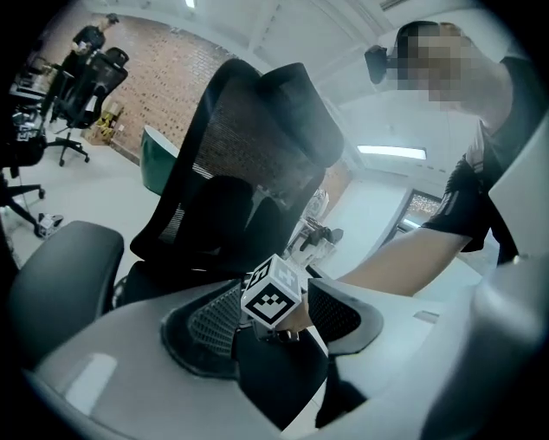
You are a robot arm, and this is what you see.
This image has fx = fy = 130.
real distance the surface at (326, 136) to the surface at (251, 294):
49.1 centimeters
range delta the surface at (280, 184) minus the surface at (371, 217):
-183.5 centimeters
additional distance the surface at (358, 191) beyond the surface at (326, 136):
231.8 centimeters
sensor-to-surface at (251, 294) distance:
16.0 centimeters
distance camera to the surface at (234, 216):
35.3 centimeters
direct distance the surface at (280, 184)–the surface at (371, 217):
264.0 centimeters
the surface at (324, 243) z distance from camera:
235.1 centimeters
